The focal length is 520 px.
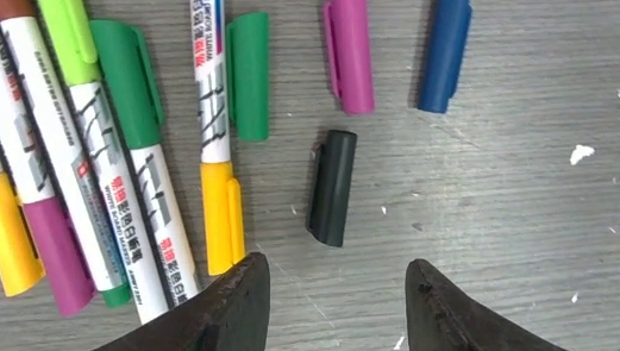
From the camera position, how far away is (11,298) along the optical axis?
0.623 feet

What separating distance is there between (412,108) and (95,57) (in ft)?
0.35

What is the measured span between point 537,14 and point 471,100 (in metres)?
0.04

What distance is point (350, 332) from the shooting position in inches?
8.01

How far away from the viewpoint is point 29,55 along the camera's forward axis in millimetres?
167

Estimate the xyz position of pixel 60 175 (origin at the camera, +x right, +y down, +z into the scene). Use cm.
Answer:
(-8.2, 0.0, 17.5)

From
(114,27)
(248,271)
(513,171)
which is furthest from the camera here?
(513,171)

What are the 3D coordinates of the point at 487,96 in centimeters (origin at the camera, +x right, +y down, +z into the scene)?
(6.7, -2.9, 19.1)

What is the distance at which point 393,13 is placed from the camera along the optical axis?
0.602 ft

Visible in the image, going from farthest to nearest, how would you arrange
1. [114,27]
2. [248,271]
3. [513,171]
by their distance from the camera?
[513,171]
[114,27]
[248,271]

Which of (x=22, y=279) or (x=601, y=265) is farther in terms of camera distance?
(x=601, y=265)

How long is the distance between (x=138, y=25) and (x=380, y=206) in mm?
105

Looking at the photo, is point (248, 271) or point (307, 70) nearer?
point (248, 271)

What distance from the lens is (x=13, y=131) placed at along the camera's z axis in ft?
0.56

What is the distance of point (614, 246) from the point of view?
0.679ft

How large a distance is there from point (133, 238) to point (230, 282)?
74mm

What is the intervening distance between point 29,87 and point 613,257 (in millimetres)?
229

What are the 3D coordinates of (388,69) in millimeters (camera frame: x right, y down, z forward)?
(29, -38, 187)

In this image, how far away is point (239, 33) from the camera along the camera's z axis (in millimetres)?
172

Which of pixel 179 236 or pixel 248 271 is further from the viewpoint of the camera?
pixel 179 236

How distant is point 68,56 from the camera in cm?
16.8

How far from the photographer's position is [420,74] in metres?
0.19
